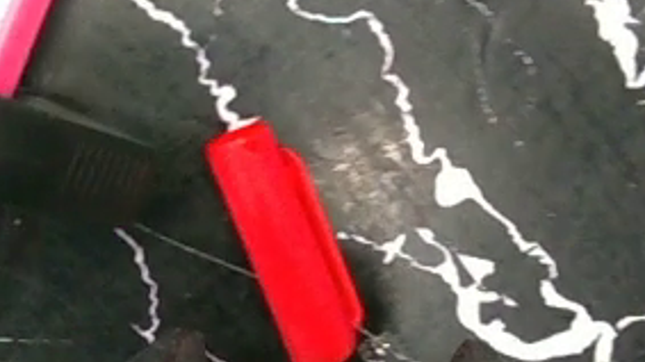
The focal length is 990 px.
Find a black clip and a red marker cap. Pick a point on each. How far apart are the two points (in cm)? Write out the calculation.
Black clip: at (51, 153), depth ~ 12.7 cm
Red marker cap: at (286, 249), depth ~ 15.8 cm
Difference in the image plane ~ 3.1 cm
Depth difference = 15.8 - 12.7 = 3.1 cm
Distance = sqrt(difference in the image plane**2 + depth difference**2) = sqrt(3.1**2 + 3.1**2) = 4.4 cm
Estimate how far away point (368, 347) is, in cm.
17.6
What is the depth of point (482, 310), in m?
0.179
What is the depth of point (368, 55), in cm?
16.4
